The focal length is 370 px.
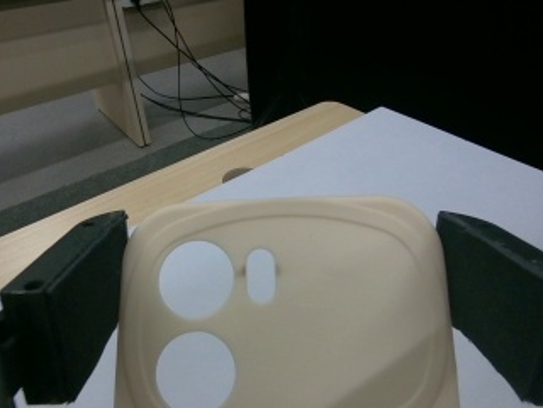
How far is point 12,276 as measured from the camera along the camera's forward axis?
32.0cm

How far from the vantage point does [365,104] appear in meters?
1.23

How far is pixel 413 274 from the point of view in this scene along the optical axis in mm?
82

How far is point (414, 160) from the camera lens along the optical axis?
43.7 cm

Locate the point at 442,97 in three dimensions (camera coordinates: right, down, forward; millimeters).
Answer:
(443, -277, 982)

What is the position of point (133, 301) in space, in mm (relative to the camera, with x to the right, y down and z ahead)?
(-30, 21, 77)

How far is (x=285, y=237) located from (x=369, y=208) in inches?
0.77

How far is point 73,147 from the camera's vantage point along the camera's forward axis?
167.7 centimetres

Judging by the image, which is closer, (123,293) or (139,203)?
(123,293)

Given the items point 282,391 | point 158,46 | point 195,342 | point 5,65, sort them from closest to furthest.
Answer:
point 282,391, point 195,342, point 5,65, point 158,46

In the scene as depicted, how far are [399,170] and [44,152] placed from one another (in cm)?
173.4

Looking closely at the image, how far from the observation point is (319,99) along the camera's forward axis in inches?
55.30

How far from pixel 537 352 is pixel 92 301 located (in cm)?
7.7

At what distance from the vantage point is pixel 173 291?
0.951ft

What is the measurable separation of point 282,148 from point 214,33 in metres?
1.31

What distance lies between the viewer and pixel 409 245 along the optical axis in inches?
3.25

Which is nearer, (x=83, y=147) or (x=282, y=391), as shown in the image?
(x=282, y=391)

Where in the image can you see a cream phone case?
[280, 306]
